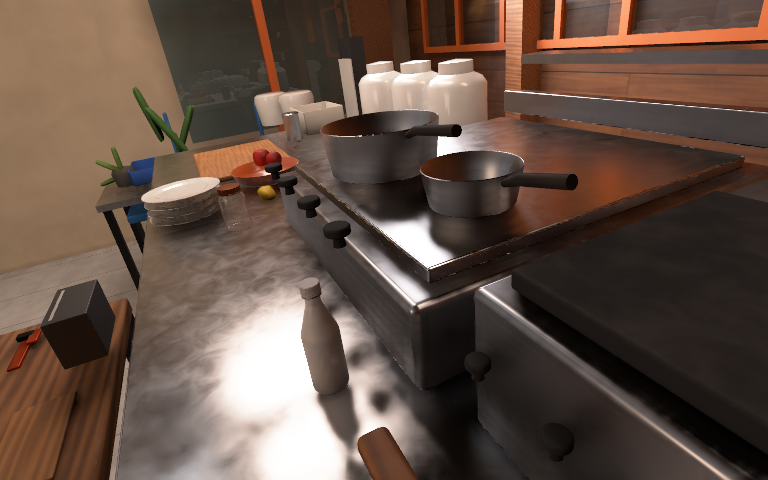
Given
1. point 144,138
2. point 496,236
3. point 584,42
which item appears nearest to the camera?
point 496,236

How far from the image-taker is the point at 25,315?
291.1 cm

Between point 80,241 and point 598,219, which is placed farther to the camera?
point 80,241

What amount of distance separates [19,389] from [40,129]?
11.017 ft

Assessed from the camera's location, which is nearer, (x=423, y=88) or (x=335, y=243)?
(x=335, y=243)

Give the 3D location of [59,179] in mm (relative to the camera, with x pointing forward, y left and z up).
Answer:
(3530, 2709, 505)

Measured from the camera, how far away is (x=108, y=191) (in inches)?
104.66

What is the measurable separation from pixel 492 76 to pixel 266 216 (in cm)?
273.1

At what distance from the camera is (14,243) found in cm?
355.0

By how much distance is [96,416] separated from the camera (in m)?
0.808

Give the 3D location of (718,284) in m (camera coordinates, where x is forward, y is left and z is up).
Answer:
(0.374, -0.296, -0.039)

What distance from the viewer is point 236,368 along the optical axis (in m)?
0.703

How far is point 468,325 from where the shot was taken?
1.934 feet

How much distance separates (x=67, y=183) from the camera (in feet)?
11.690

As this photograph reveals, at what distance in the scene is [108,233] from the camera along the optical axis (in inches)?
150.66

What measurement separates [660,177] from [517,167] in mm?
268

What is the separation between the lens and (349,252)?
0.726m

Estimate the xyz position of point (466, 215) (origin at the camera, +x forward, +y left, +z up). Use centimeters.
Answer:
(70.3, -13.7, 4.1)

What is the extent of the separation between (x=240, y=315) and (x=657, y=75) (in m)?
2.470

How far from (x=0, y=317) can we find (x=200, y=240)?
109.52 inches

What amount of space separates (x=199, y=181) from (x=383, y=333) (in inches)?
41.20

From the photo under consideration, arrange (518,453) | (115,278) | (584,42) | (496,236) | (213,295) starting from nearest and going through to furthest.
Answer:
(518,453), (496,236), (213,295), (584,42), (115,278)

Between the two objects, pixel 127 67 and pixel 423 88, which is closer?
pixel 423 88
